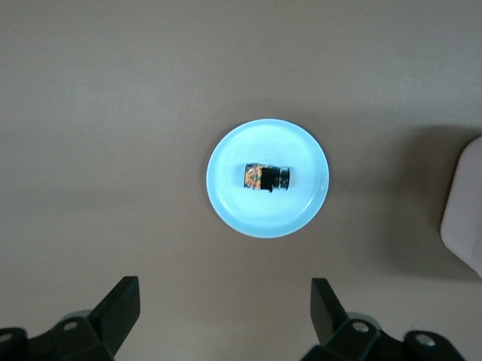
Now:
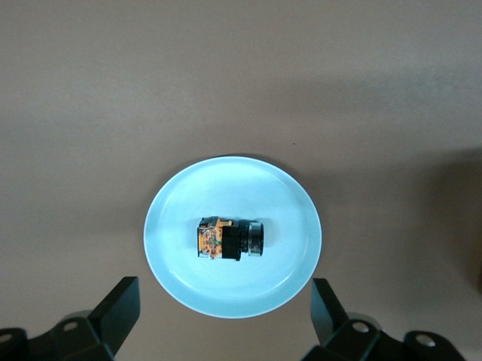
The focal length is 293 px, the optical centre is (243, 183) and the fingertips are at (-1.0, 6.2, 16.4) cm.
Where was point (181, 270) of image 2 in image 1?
[229, 200]
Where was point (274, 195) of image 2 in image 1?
[297, 150]
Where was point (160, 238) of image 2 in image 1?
[217, 176]
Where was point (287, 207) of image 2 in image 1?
[305, 158]
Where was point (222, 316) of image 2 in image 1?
[257, 236]
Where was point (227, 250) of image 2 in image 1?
[264, 184]
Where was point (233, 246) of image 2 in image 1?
[269, 181]
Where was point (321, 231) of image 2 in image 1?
[328, 176]
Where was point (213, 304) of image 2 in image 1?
[252, 226]
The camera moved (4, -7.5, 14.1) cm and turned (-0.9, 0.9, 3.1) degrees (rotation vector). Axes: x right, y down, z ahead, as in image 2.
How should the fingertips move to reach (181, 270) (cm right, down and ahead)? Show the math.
Match in image 1: (229, 200)
Lens distortion: small
Corrected for the turn = (229, 200) rotated by (0.9, -0.9, -3.1) degrees = (225, 196)
Parallax in y = 196 − 270 = -74 px
Pixels from centre = 196 − 183 = 13 px
Depth = (focal length × move down − pixels from centre × move ahead) / parallax = (293 × (-7.5) − 13 × 14.1) / (-74) = (-2197.5 − 183.3) / (-74) = -2380.8 / (-74) = 32.2 cm
Right of the camera = (x − centre x) × depth / focal length = (181 − 243) × 32.2 / 293 = -6.8 cm
Down from the camera = (y − centre y) × depth / focal length = (270 − 183) × 32.2 / 293 = 9.6 cm
From the fingertips = (right, down, depth) − fingertips = (-6.8, 9.6, 32.2) − (-1.0, 6.2, 16.4) = (-5.8, 3.4, 15.8) cm
If I closed now, would that point be between the fingertips? no
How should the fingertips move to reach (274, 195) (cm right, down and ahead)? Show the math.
Match in image 1: (297, 150)
Lens distortion: small
Corrected for the turn = (297, 150) rotated by (0.9, -0.9, -3.1) degrees = (290, 143)
Parallax in y = 143 − 195 = -52 px
Pixels from centre = 143 − 183 = -40 px
Depth = (focal length × move down − pixels from centre × move ahead) / parallax = (293 × (-7.5) − (-40) × 14.1) / (-52) = (-2197.5 − (-564)) / (-52) = -1633.5 / (-52) = 31.4 cm
Right of the camera = (x − centre x) × depth / focal length = (274 − 243) × 31.4 / 293 = 3.3 cm
Down from the camera = (y − centre y) × depth / focal length = (195 − 183) × 31.4 / 293 = 1.3 cm
From the fingertips = (right, down, depth) − fingertips = (3.3, 1.3, 31.4) − (-1.0, 6.2, 16.4) = (4.3, -4.9, 15.0) cm
If I closed now, would that point be between the fingertips? no
